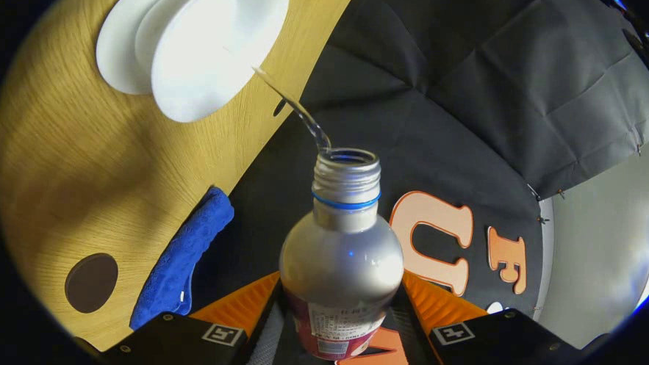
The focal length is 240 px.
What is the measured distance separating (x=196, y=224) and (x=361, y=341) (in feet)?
0.94

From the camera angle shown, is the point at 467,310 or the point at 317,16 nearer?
the point at 467,310

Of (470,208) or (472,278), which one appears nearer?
(472,278)

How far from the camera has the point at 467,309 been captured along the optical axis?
3.12 inches

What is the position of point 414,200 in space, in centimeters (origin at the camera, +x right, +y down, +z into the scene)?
(24.1, 5.8, 60.3)

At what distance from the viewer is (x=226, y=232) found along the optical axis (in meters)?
0.45

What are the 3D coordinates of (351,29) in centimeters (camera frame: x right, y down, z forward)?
(8.2, -57.2, 63.0)

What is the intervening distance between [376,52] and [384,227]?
2.589 ft

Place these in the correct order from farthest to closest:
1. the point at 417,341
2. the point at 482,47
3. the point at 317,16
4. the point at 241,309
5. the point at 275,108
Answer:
the point at 482,47 → the point at 275,108 → the point at 317,16 → the point at 241,309 → the point at 417,341

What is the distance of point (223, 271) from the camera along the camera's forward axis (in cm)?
41.1

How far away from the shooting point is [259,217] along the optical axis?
0.48 m

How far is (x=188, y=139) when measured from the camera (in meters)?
0.21

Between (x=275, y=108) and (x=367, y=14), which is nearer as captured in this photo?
(x=275, y=108)

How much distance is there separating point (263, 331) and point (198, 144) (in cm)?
23.7

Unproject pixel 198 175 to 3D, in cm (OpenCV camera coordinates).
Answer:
(-16.8, -0.9, 28.4)

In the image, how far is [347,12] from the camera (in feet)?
1.97

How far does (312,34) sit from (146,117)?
0.36 meters

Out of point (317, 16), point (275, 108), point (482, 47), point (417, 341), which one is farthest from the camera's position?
point (482, 47)

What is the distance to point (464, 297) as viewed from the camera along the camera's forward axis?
1.613 ft

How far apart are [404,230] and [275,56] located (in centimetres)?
49.7

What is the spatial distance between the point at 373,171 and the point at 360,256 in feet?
0.12

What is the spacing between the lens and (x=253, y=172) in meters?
0.54

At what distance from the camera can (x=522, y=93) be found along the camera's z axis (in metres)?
0.62
